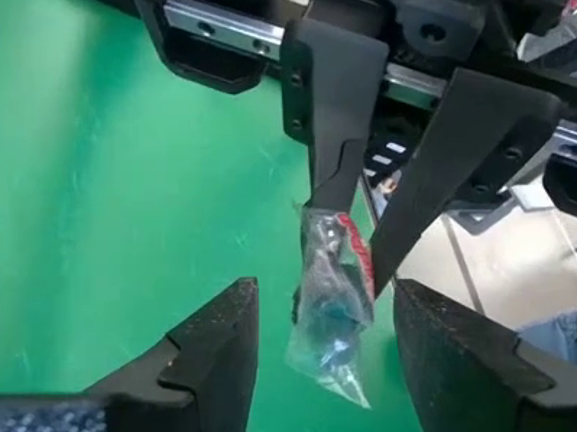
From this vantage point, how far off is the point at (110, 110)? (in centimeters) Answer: About 49.7 cm
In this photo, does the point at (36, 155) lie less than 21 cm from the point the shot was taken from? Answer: No
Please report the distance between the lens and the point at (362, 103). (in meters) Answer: About 0.127 m
